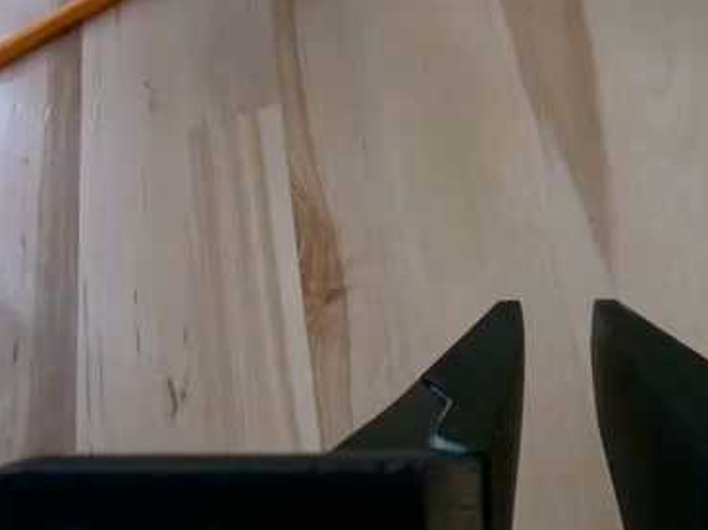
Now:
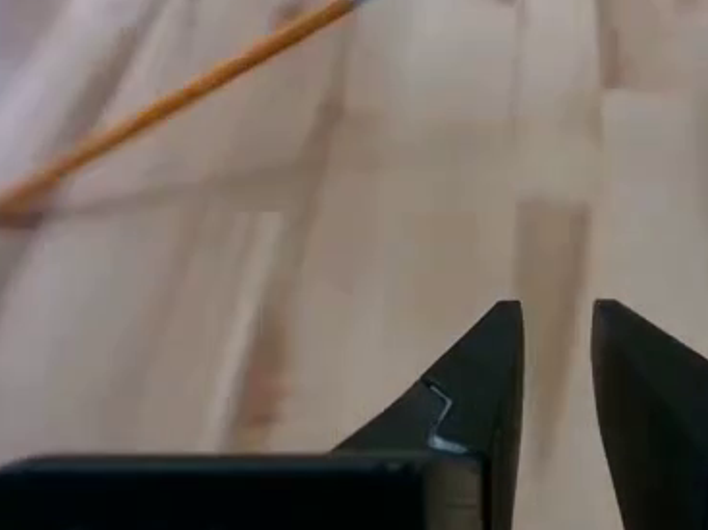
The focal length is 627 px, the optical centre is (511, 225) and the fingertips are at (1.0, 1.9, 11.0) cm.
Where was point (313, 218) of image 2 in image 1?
[306, 97]
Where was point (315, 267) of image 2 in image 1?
[325, 144]
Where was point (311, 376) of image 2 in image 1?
[362, 245]
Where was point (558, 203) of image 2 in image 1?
out of view
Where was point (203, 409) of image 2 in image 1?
[276, 301]
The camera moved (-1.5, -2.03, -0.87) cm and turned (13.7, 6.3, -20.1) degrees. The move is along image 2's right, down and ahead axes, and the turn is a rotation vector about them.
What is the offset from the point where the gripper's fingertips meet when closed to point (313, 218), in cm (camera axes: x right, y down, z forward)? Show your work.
In image 1: (306, 97)
Lens distortion: small
Corrected for the turn = (306, 97) rotated by (-13.7, -6.3, 20.1) degrees = (268, 169)
Parallax in y = 169 − 218 = -49 px
Pixels from centre = 169 − 225 = -56 px
Depth = (focal length × move down − pixels from centre × move ahead) / parallax = (627 × (-2.03) − (-56) × (-0.87)) / (-49) = (-1272.81 − 48.72) / (-49) = -1321.53 / (-49) = 27.0 cm
Right of the camera = (x − centre x) × depth / focal length = (313 − 511) × 27.0 / 627 = -8.5 cm
Down from the camera = (y − centre y) × depth / focal length = (218 − 225) × 27.0 / 627 = -0.3 cm
From the fingertips = (right, down, depth) − fingertips = (-8.5, -0.3, 27.0) − (1.0, 1.9, 11.0) = (-9.5, -2.2, 16.0) cm
Between the fingers? no
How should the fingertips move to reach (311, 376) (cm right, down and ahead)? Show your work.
In image 1: (362, 245)
Lens distortion: small
Corrected for the turn = (362, 245) rotated by (-13.7, -6.3, 20.1) degrees = (258, 330)
Parallax in x = 258 − 311 = -53 px
Pixels from centre = 258 − 511 = -253 px
Depth = (focal length × move right − pixels from centre × move ahead) / parallax = (627 × (-1.5) − (-253) × (-0.87)) / (-53) = (-940.5 − 220.11) / (-53) = -1160.61 / (-53) = 21.9 cm
Right of the camera = (x − centre x) × depth / focal length = (311 − 511) × 21.9 / 627 = -7.0 cm
Down from the camera = (y − centre y) × depth / focal length = (376 − 225) × 21.9 / 627 = 5.3 cm
From the fingertips = (right, down, depth) − fingertips = (-7.0, 5.3, 21.9) − (1.0, 1.9, 11.0) = (-8.0, 3.4, 10.9) cm
Between the fingers? no
